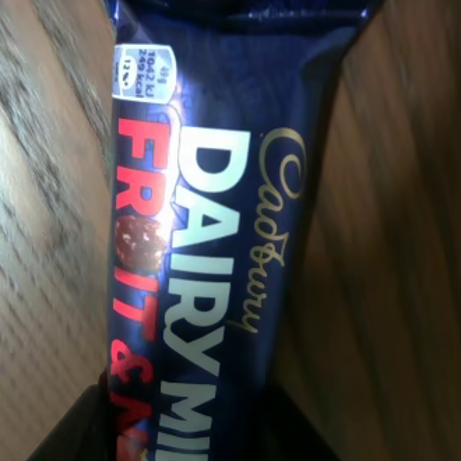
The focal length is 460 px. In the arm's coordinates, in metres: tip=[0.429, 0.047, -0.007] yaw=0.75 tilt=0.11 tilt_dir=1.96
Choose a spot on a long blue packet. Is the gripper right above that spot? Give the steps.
Long blue packet: at (227, 60)
Spot straight below the gripper: (174, 409)
Gap right in the image ≈ 0.007 m
Gap up in the image ≈ 0.067 m
Image right, in the arm's axes = (cos(yaw), sin(yaw)) = (cos(0.75), sin(0.75)) = (0.732, 0.682)
Image up, in the arm's axes = (-sin(yaw), cos(yaw)) = (-0.682, 0.732)
Move = gap right × image right + gap up × image up = 0.007 × (0.732, 0.682) + 0.067 × (-0.682, 0.732) = (-0.041, 0.054) m
Target = tip + move = (0.429, 0.047) + (-0.041, 0.054) = (0.388, 0.101) m
Length of the move = √((-0.041)² + 0.054²) = 0.068 m
Lined up (within 0.02 m)? 0.068 ≥ 0.02, so no
